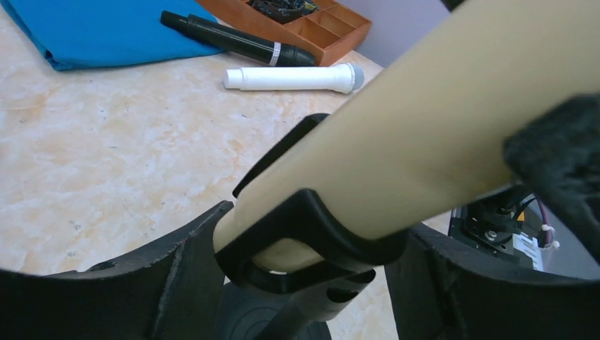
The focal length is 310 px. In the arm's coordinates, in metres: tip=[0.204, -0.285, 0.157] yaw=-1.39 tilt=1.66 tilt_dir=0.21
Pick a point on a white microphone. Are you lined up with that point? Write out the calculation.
White microphone: pixel (340, 78)
Where the gripper would land if lowered straight down: (254, 312)
Gap right in the image: about 0.090 m
Gap up in the image: about 0.359 m
Image right, in the arm's axes = (cos(yaw), sin(yaw)) = (cos(-1.39), sin(-1.39)) = (0.180, -0.984)
Image up, in the arm's axes = (-sin(yaw), cos(yaw)) = (0.984, 0.180)
Move = gap right * image right + gap up * image up = 0.090 * (0.180, -0.984) + 0.359 * (0.984, 0.180) = (0.369, -0.024) m
New position = tip + move = (0.204, -0.285) + (0.369, -0.024) = (0.573, -0.309) m
Distance to move = sqrt(0.369^2 + (-0.024)^2) = 0.370 m
Lined up (within 0.02 m)? 0.370 >= 0.02, so no
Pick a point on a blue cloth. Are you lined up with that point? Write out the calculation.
Blue cloth: pixel (98, 33)
Where the gripper would land if lowered straight down: (254, 312)
Gap right in the image: about -0.242 m
Gap up in the image: about 0.300 m
Image right, in the arm's axes = (cos(yaw), sin(yaw)) = (cos(-1.39), sin(-1.39)) = (0.180, -0.984)
Image up, in the arm's axes = (-sin(yaw), cos(yaw)) = (0.984, 0.180)
Move = gap right * image right + gap up * image up = -0.242 * (0.180, -0.984) + 0.300 * (0.984, 0.180) = (0.252, 0.292) m
New position = tip + move = (0.204, -0.285) + (0.252, 0.292) = (0.456, 0.007) m
Distance to move = sqrt(0.252^2 + 0.292^2) = 0.386 m
Lined up (within 0.02 m)? 0.386 >= 0.02, so no
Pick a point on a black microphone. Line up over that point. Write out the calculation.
Black microphone: pixel (276, 53)
Where the gripper would land if lowered straight down: (254, 312)
Gap right in the image: about -0.018 m (measured in the arm's xy plane; from this camera angle, the point appears right of the landing spot)
Gap up in the image: about 0.370 m
Image right, in the arm's axes = (cos(yaw), sin(yaw)) = (cos(-1.39), sin(-1.39)) = (0.180, -0.984)
Image up, in the arm's axes = (-sin(yaw), cos(yaw)) = (0.984, 0.180)
Move = gap right * image right + gap up * image up = -0.018 * (0.180, -0.984) + 0.370 * (0.984, 0.180) = (0.361, 0.084) m
New position = tip + move = (0.204, -0.285) + (0.361, 0.084) = (0.565, -0.201) m
Distance to move = sqrt(0.361^2 + 0.084^2) = 0.371 m
Lined up already (within 0.02 m)? 0.371 >= 0.02, so no
